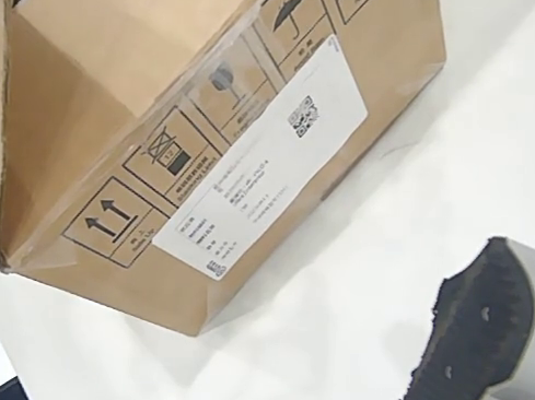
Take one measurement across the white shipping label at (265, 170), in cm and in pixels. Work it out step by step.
Actual size ≈ 13.2 cm
Edge pixels: (185, 262), (352, 72)
Apparent size = √((352 - 185)² + (262 - 72)²) = 253 px
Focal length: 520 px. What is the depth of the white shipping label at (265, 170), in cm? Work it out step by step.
Distance from the camera = focal length × actual size / apparent size = 520 × 13.2 / 253 = 27.1 cm
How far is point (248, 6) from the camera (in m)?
0.206
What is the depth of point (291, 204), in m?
0.307
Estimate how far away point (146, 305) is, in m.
0.287
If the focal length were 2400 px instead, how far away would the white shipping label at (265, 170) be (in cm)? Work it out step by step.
Distance from the camera = focal length × actual size / apparent size = 2400 × 13.2 / 253 = 125.2 cm
